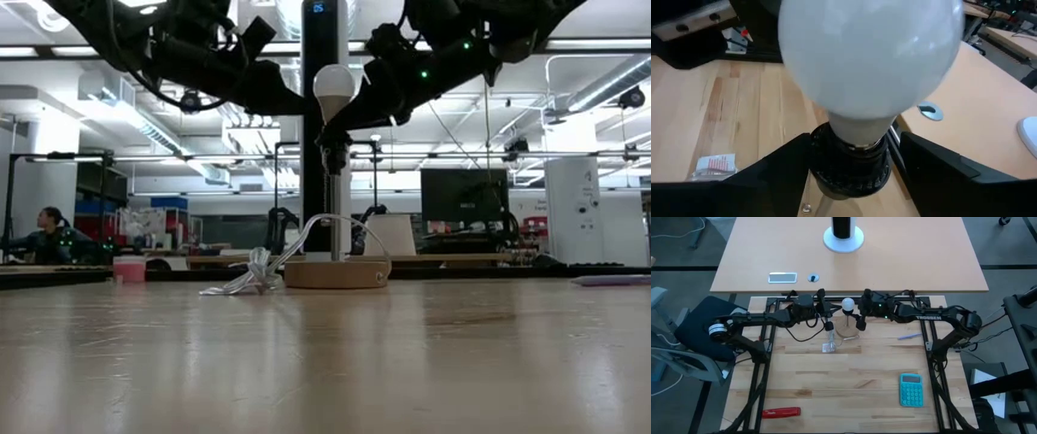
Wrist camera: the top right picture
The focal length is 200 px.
Input: The black socket near <850, 162> within 0.032 meters of the fingers' ends? Write 1 for yes and 0 for no.
Output: 1
